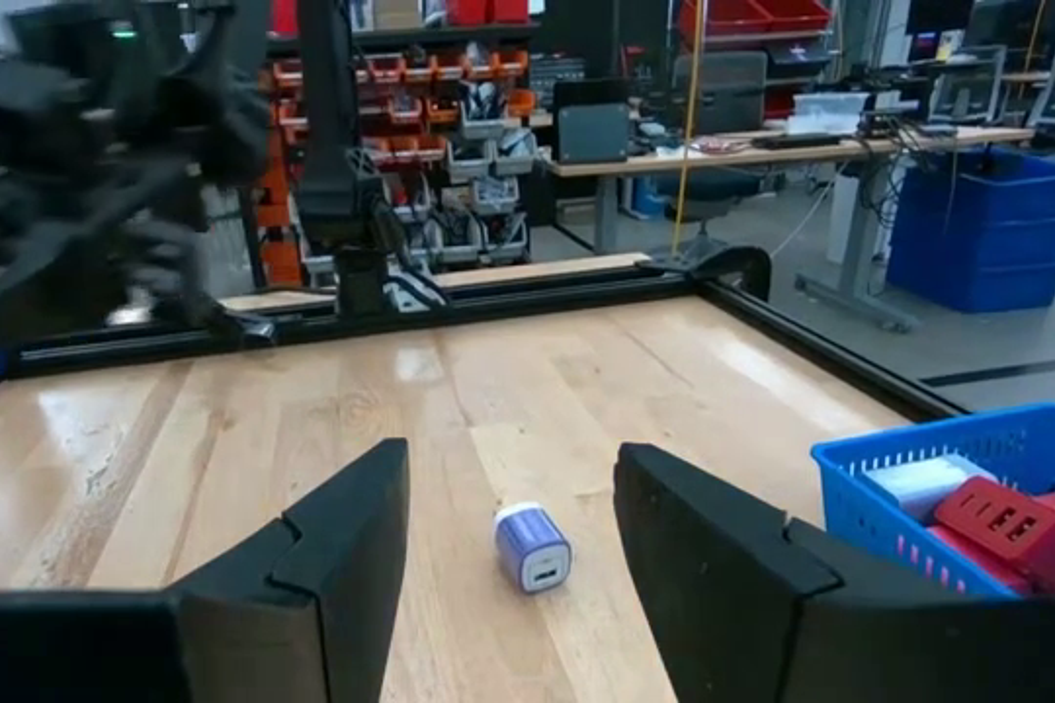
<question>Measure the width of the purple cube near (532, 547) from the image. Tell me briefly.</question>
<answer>I'd put it at 3.4 centimetres.</answer>
